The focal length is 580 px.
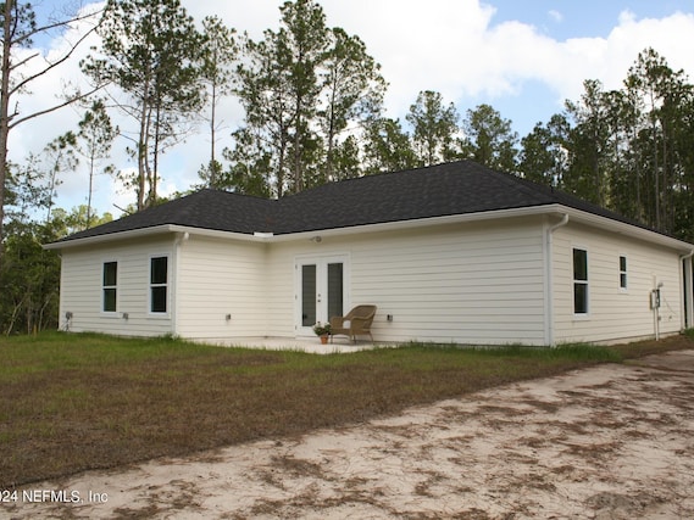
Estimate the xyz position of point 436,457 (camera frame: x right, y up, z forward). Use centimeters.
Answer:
(56, -125, 367)

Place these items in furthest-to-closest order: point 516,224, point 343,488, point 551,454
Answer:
point 516,224 > point 551,454 > point 343,488

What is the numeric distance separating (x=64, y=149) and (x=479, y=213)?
27.2 meters

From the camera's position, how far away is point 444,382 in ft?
21.0

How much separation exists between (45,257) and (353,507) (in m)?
19.1

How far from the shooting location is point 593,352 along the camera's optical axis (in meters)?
9.19

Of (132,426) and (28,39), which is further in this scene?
(28,39)

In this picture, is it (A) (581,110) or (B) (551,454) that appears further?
(A) (581,110)

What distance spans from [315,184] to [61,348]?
20.2 m

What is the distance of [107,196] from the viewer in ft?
97.8

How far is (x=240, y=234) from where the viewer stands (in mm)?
12594

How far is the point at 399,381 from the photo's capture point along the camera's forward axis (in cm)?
647

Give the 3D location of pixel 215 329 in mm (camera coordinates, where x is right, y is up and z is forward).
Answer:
(-2804, -1481, 12483)

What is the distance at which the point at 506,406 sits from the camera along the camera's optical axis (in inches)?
210

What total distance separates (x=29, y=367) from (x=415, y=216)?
668cm

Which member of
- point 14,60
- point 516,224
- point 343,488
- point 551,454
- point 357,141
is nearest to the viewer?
point 343,488

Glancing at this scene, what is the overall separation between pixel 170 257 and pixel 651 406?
9492mm

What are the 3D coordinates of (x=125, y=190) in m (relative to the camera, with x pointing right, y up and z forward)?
(-9.95, 3.12, 26.40)

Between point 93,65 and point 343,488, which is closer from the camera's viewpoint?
point 343,488

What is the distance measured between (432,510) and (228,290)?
411 inches

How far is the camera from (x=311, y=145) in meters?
26.2

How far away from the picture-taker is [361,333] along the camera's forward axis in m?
11.2

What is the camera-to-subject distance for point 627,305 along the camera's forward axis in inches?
481
